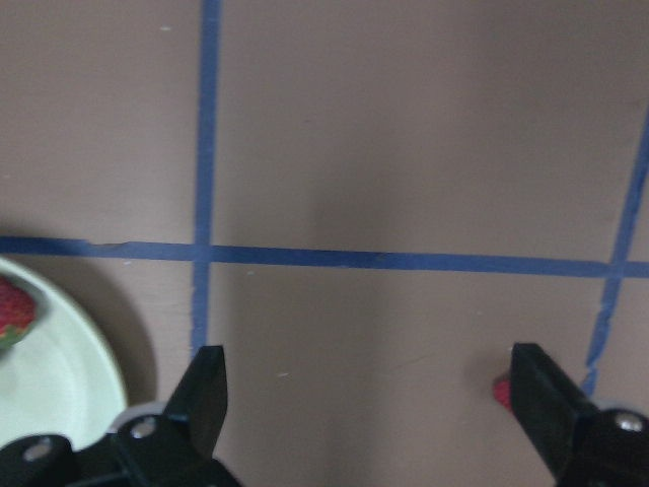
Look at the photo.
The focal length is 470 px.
Find: distance between gripper tips and the plate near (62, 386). Give it in centimetres. Something like 20.5 centimeters.
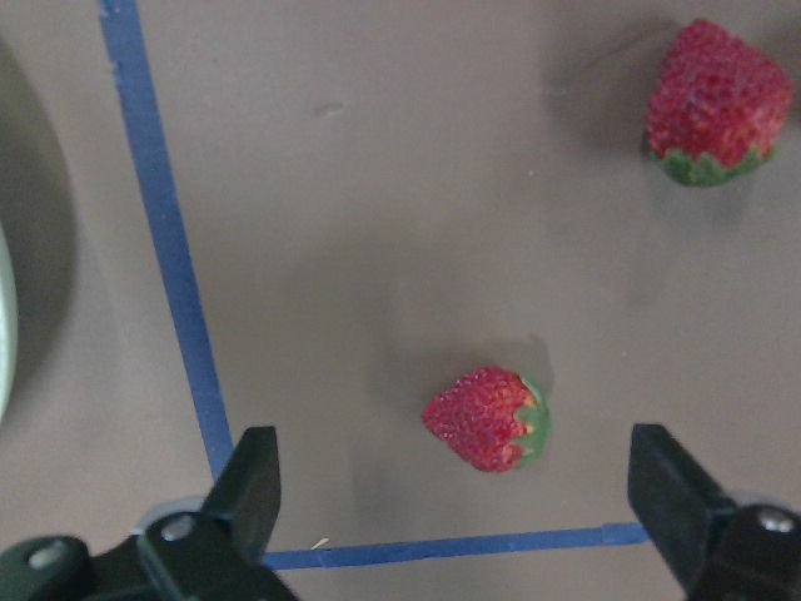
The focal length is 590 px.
Find: distance between gripper tips and the blue tape near (120, 24). Give it in centimetres. Something like 13.6 centimeters.
